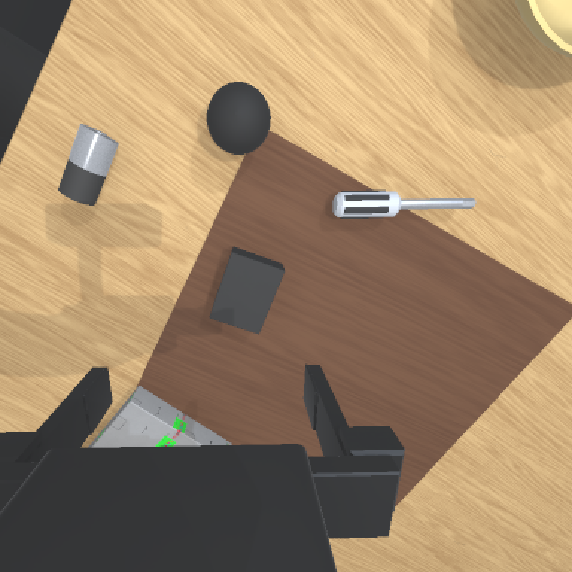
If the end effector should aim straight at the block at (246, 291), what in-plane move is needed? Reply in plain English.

That's 0.7 inches to the right and 0.2 inches up.

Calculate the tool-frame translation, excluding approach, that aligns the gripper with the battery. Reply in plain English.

3.7 inches to the left and 3.9 inches up should do it.

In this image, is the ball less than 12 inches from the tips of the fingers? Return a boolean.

true

